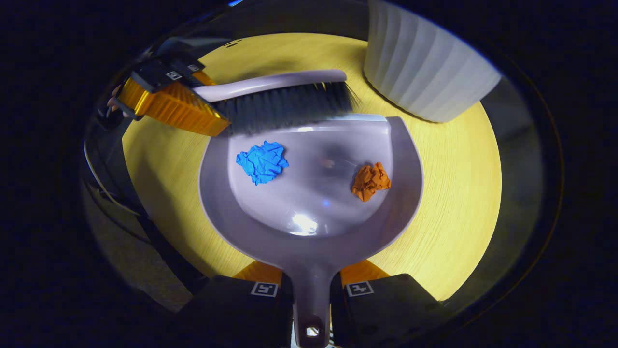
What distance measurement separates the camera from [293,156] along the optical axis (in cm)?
15.4

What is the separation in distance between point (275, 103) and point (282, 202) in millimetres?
105

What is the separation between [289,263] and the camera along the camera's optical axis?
0.10 m

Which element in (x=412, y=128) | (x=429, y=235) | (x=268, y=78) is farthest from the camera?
(x=412, y=128)

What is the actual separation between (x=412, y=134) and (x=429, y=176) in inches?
2.46

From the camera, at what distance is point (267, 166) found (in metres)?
0.15

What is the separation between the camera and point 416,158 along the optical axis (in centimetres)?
11.9

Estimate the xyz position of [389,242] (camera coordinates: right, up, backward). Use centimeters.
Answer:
(6.1, -5.6, -9.7)

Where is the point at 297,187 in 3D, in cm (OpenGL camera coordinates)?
(-1.2, -1.0, -14.8)

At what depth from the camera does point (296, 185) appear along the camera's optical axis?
149mm

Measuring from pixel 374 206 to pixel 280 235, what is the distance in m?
0.10

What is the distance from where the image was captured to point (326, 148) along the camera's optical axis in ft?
0.50

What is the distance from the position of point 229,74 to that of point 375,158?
0.34 meters

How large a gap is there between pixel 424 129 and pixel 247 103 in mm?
214

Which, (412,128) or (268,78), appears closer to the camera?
(268,78)

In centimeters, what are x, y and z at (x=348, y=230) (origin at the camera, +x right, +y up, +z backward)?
(3.7, -5.7, -13.6)

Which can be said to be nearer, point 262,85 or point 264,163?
point 262,85

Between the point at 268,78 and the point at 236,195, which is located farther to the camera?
the point at 236,195

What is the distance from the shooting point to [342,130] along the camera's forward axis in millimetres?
155

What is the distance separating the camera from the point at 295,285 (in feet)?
0.24

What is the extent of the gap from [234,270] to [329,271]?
0.12 m

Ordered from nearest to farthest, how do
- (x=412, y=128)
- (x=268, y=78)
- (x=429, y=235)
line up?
(x=268, y=78) → (x=429, y=235) → (x=412, y=128)

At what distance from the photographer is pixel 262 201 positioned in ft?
0.48
